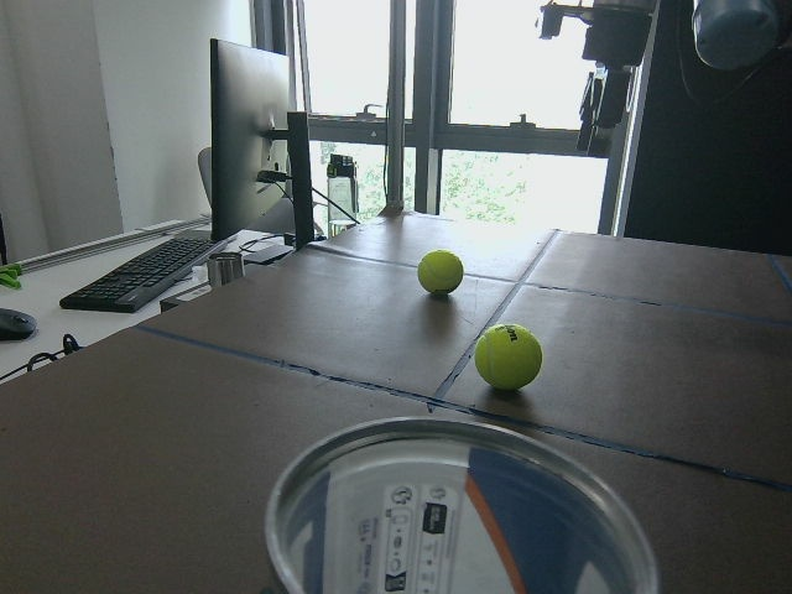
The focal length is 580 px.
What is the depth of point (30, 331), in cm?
91.5
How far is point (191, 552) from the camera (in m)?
0.378
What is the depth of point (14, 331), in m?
0.899
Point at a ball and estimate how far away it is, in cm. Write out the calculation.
Position in the image: (507, 355)
Opposite edges: (474, 357), (541, 357)
Span in the image = 541 - 474 = 67 px
True span: about 6.5 cm
Depth = focal length * true span / span in the image = 580 * 6.5 / 67 = 56.3 cm
